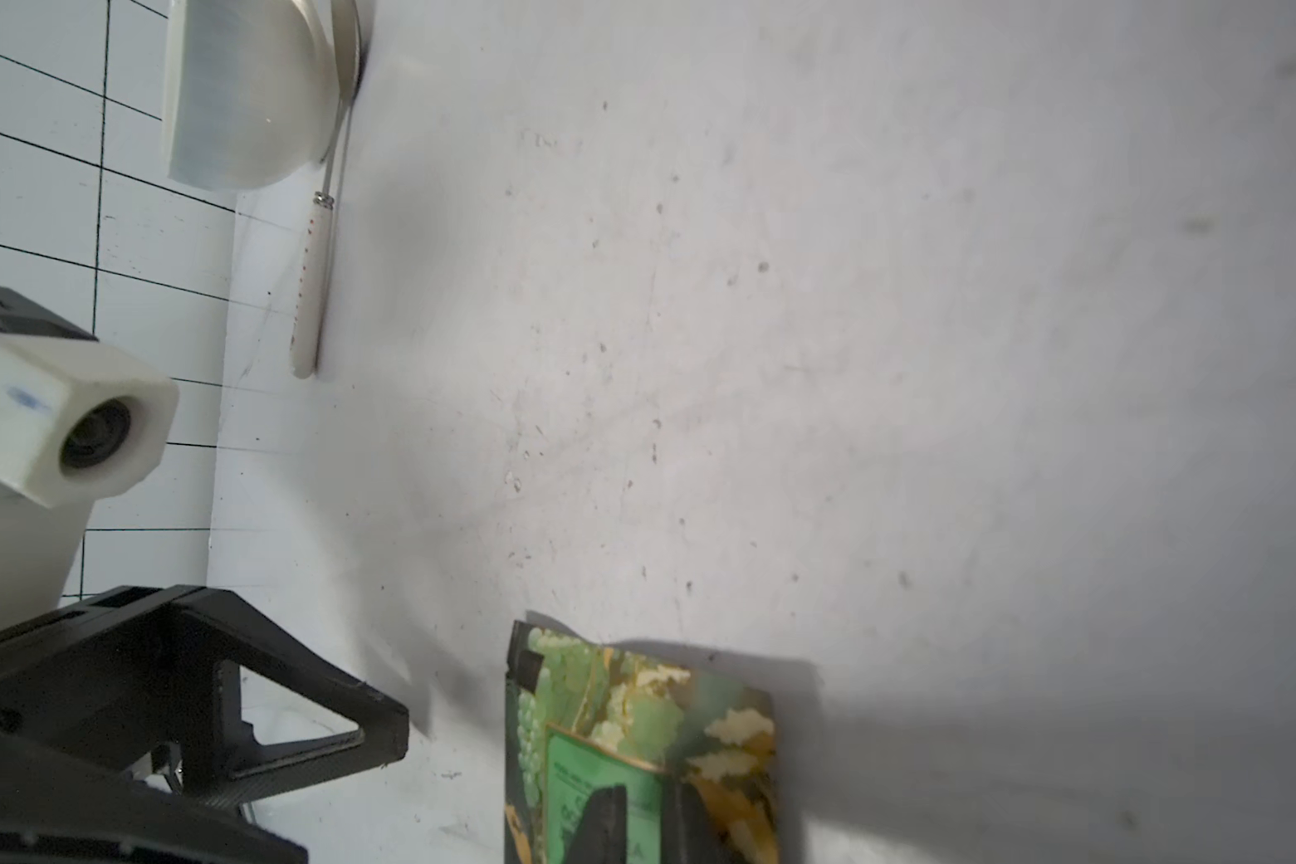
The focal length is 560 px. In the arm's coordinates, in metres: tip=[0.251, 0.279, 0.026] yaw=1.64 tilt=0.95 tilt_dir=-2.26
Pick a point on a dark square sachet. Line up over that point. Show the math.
Dark square sachet: at (644, 715)
Where the gripper would land: (671, 805)
Offset right in the picture ≈ -0.007 m
Offset up in the picture ≈ 0.014 m
Picture right, in the arm's axes = (cos(yaw), sin(yaw)) = (cos(1.64), sin(1.64)) = (-0.069, 0.998)
Picture up, in the arm's axes = (-sin(yaw), cos(yaw)) = (-0.998, -0.069)
Move = offset right × picture right + offset up × picture up = -0.007 × (-0.069, 0.998) + 0.014 × (-0.998, -0.069) = (-0.013, -0.008) m
Goal = tip + move = (0.251, 0.279) + (-0.013, -0.008) = (0.238, 0.271) m
Length of the move = √((-0.013)² + (-0.008)²) = 0.015 m
Lined up before the move (within 0.02 m)? 0.015 < 0.02, so yes
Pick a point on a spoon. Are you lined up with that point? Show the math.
Spoon: at (312, 284)
Where the gripper would land: (671, 805)
Offset right in the picture ≈ -0.241 m
Offset up in the picture ≈ 0.176 m
Picture right, in the arm's axes = (cos(yaw), sin(yaw)) = (cos(1.64), sin(1.64)) = (-0.069, 0.998)
Picture up, in the arm's axes = (-sin(yaw), cos(yaw)) = (-0.998, -0.069)
Move = offset right × picture right + offset up × picture up = -0.241 × (-0.069, 0.998) + 0.176 × (-0.998, -0.069) = (-0.159, -0.253) m
Goal = tip + move = (0.251, 0.279) + (-0.159, -0.253) = (0.092, 0.026) m
Length of the move = √((-0.159)² + (-0.253)²) = 0.299 m
Lined up (within 0.02 m)? 0.299 ≥ 0.02, so no
